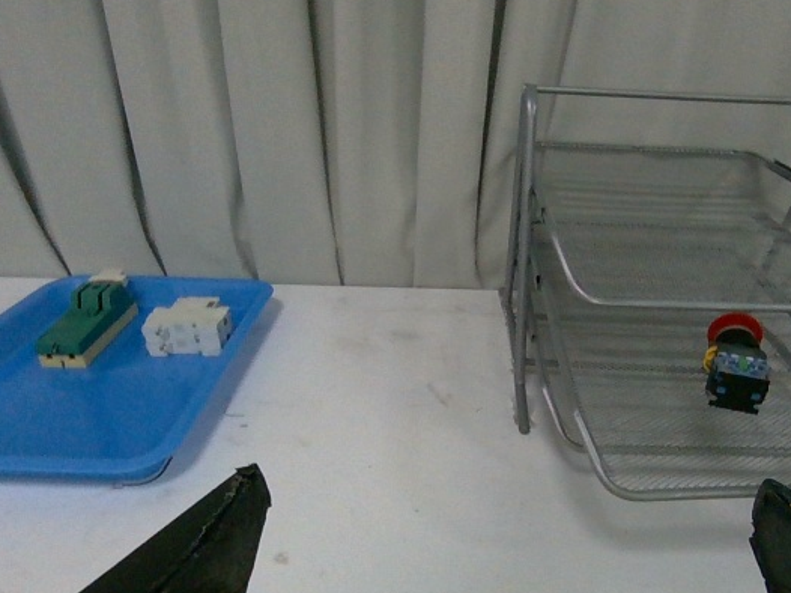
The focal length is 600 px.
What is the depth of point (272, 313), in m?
0.689
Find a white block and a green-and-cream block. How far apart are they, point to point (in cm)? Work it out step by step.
White block: at (188, 327), depth ≈ 58.3 cm
Green-and-cream block: at (83, 321), depth ≈ 60.6 cm
Difference across the image ≈ 11.9 cm
Depth difference = 60.6 − 58.3 = 2.3 cm
Straight-line distance = √(difference across the image² + depth difference²) = √(11.9² + 2.3²) = 12.1 cm
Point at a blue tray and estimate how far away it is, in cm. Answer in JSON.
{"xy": [100, 401], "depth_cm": 54.0}
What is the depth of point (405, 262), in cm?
72.6
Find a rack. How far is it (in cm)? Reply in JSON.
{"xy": [689, 220], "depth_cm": 68.0}
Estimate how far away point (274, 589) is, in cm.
37.7
